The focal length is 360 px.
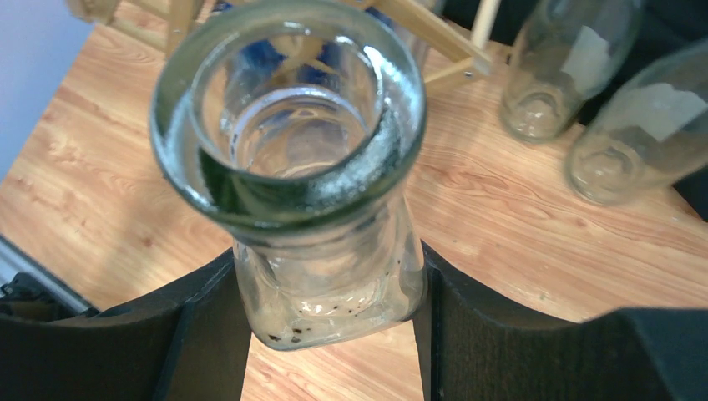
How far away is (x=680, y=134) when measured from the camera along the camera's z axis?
0.760ft

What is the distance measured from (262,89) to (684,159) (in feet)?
0.951

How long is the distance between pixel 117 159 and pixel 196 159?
60.4 cm

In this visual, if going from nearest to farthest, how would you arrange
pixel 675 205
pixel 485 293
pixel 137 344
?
pixel 137 344
pixel 485 293
pixel 675 205

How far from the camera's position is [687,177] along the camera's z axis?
32.6 centimetres

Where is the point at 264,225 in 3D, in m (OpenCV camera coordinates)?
(-0.015, 0.005, 0.064)

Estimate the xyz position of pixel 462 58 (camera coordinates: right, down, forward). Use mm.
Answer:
(87, -108, 278)

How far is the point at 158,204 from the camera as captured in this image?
1.719ft

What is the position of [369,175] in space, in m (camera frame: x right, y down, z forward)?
(0.004, -0.004, 0.068)

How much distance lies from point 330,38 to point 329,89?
1.3 cm

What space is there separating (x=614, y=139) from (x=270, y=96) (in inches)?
11.70

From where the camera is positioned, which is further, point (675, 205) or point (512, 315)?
point (675, 205)

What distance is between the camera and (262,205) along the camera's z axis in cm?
6.4

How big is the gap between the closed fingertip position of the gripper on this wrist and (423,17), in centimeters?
18.6

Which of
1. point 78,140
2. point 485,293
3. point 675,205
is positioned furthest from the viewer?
point 78,140

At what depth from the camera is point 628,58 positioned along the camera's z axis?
351 mm

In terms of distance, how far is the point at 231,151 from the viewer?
0.293 ft

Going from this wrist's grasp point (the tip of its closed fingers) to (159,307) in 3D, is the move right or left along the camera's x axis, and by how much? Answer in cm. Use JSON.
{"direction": "left", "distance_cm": 3.5}

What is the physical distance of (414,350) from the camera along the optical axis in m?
0.389

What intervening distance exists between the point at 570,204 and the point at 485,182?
0.089 metres

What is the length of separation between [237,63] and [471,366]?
0.083m

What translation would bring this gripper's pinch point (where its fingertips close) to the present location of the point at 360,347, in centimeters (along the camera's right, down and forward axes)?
(1.7, 14.9, 25.6)

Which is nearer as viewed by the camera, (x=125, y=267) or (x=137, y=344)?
(x=137, y=344)

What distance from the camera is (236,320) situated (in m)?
0.112

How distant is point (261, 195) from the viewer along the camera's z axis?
2.55 inches

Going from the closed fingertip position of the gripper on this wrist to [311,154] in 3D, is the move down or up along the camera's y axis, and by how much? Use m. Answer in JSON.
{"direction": "up", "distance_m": 0.033}
